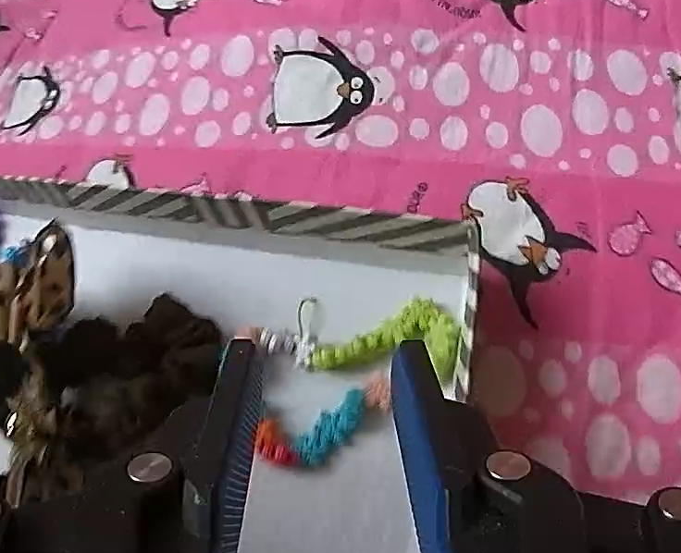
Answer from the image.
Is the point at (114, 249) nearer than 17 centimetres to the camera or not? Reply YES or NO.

NO.

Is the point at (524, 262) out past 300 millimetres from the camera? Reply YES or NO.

NO.

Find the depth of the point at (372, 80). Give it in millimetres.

About 256 millimetres.

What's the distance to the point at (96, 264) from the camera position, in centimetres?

About 24.6 centimetres.

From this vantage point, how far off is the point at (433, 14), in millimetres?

About 257 millimetres.

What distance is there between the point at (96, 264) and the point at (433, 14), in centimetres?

About 20.2 centimetres.

